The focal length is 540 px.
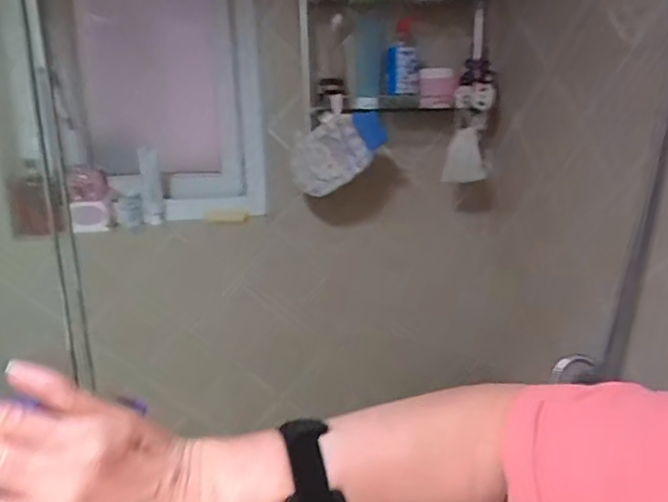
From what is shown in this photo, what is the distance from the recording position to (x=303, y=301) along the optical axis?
136.4 cm

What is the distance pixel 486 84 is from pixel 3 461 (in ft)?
3.53

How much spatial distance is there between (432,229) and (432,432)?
100.2 centimetres

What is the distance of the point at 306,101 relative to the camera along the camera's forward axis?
1248 mm

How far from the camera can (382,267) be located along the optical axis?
4.491 ft

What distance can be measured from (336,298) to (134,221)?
20.53 inches

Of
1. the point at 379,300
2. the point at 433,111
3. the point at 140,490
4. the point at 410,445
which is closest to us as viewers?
the point at 140,490

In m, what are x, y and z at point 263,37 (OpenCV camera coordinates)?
(-0.159, -0.485, 1.229)

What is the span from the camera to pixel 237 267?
51.48 inches

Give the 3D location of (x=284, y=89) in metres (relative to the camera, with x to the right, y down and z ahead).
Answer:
(-0.117, -0.378, 1.265)

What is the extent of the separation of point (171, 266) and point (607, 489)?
1134mm

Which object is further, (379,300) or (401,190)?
(379,300)

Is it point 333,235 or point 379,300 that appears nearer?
point 333,235

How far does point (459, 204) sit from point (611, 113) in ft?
1.29

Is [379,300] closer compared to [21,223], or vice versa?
[21,223]

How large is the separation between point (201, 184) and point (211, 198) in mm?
80

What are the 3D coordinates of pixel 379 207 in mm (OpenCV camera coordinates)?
(105, -101, 1255)

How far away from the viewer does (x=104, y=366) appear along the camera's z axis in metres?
1.27

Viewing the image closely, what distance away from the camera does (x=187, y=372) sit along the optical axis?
1.33 metres

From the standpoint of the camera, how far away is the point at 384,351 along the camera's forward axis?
4.861 ft

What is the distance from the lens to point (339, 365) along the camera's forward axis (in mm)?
1451

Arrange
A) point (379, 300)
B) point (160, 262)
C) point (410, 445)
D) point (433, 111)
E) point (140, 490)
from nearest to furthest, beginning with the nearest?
point (140, 490)
point (410, 445)
point (433, 111)
point (160, 262)
point (379, 300)

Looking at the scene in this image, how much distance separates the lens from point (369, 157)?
3.475 feet
